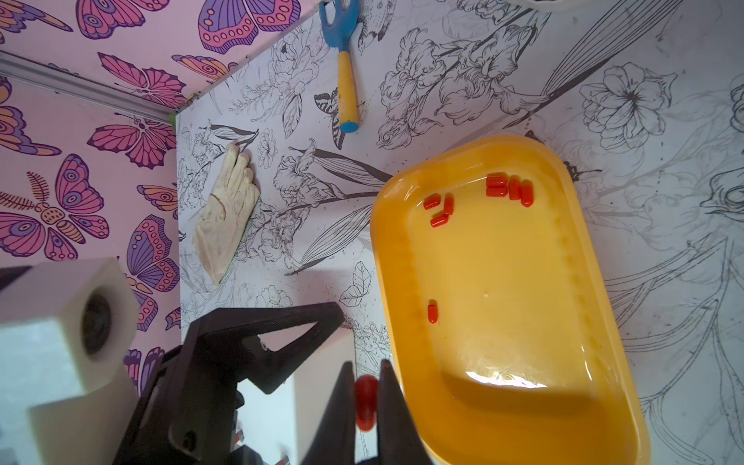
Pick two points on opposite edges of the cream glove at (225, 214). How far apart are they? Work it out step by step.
Real size ≈ 24.4 cm
Opposite edges: (205, 270), (247, 159)
Apparent size = √((247 − 205)² + (270 − 159)²) = 119 px
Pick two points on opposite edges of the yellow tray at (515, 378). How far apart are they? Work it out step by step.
Real size ≈ 16.8 cm
Opposite edges: (393, 353), (605, 290)
Apparent size = √((605 − 393)² + (353 − 290)²) = 221 px
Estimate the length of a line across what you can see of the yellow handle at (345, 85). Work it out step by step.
Real size ≈ 10.5 cm
Opposite edges: (343, 51), (350, 132)
Apparent size = √((350 − 343)² + (132 − 51)²) = 81 px
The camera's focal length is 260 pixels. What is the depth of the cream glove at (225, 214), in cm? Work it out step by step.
Distance = focal length × real size ÷ apparent size = 260 × 24.4 ÷ 119 = 53.3 cm
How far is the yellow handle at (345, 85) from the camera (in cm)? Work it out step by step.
Distance = focal length × real size ÷ apparent size = 260 × 10.5 ÷ 81 = 33.7 cm
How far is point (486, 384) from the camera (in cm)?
26.2
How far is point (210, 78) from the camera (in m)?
0.585
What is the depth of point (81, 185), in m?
0.567
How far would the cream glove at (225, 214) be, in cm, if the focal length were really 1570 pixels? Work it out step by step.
Distance = focal length × real size ÷ apparent size = 1570 × 24.4 ÷ 119 = 321.9 cm
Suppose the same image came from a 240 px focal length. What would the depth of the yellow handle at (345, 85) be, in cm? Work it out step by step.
Distance = focal length × real size ÷ apparent size = 240 × 10.5 ÷ 81 = 31.1 cm
